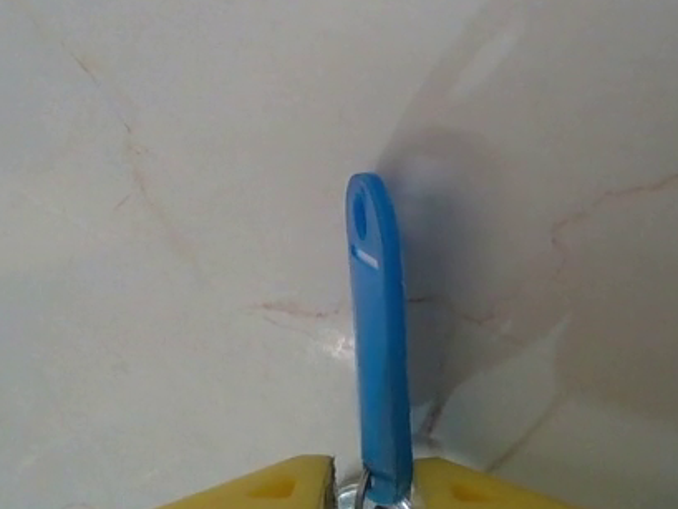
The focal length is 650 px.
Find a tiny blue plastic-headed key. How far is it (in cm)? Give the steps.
Position in the image: (373, 236)
Opposite edges: (369, 174), (391, 502)
Size in the image = sqrt((391 - 369)**2 + (502 - 174)**2) = 329 px
True size ~ 4.7 cm
Distance from the camera = focal length * true size / size in the image = 650 * 4.7 / 329 = 9.3 cm
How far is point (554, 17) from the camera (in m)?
0.082
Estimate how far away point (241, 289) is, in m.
0.120
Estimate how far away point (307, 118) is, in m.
0.105
